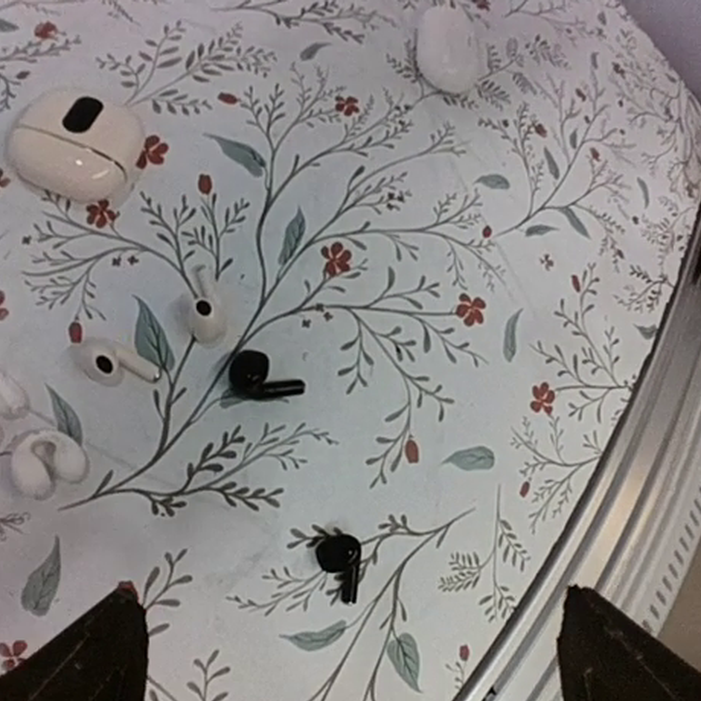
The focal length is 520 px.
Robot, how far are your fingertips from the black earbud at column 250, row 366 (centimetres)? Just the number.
12.0
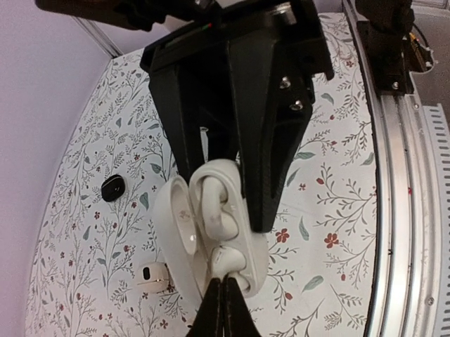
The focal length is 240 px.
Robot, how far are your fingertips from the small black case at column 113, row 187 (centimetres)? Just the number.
37.0
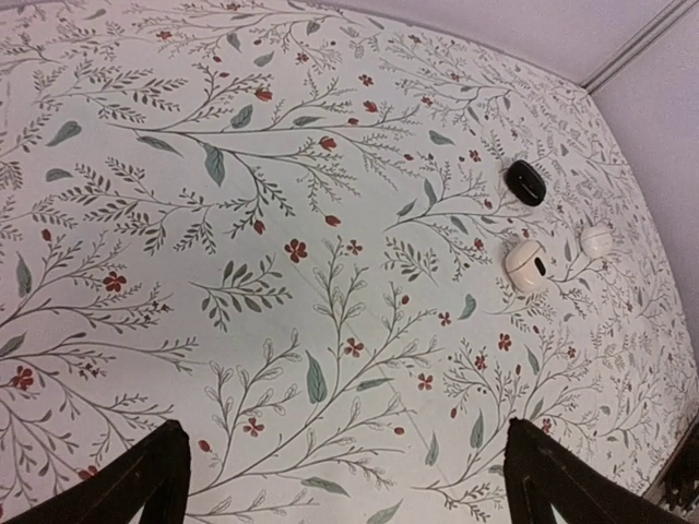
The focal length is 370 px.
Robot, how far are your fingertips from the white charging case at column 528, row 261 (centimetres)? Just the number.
28.5
